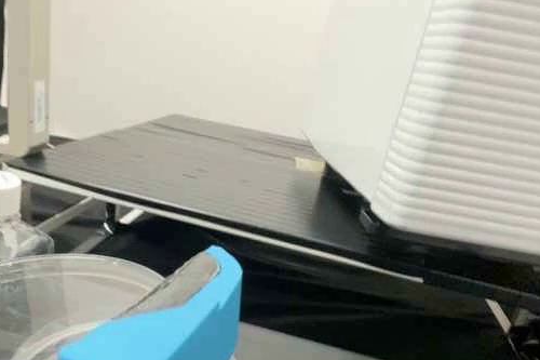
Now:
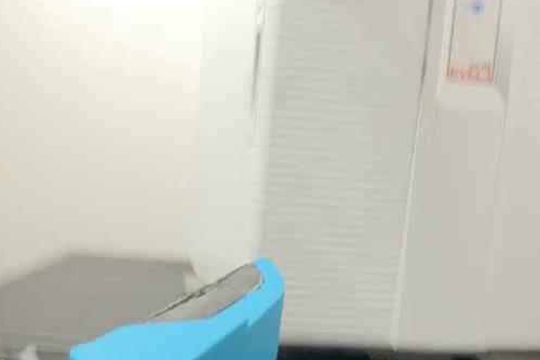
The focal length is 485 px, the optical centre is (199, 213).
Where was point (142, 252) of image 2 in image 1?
[243, 125]
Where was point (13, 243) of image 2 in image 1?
[114, 100]
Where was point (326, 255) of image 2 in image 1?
[523, 137]
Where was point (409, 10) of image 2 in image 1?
out of view
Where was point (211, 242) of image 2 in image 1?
[346, 113]
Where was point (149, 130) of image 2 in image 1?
out of view
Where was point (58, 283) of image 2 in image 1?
[162, 143]
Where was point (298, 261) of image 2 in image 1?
[483, 139]
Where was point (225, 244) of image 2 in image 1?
[373, 114]
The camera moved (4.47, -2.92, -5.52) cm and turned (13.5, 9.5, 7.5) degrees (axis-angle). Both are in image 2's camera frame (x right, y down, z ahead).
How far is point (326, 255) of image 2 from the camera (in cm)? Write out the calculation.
Same point in image 1: (523, 137)
Lens distortion: small
Corrected for the turn = (523, 137) rotated by (-13.5, -9.5, -7.5) degrees = (409, 221)
Parallax in x = 409 - 326 = 83 px
Pixels from centre = 409 - 199 = 210 px
Depth = (focal length * move right - pixels from centre * move ahead) / parallax = (485 * 4.47 - 210 * (-5.52)) / 83 = (2167.95 - (-1159.2)) / 83 = 3327.15 / 83 = 40.1 cm
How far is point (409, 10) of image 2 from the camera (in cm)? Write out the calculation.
Same point in image 1: out of view, so can't triangulate
Depth ≈ 38.6 cm
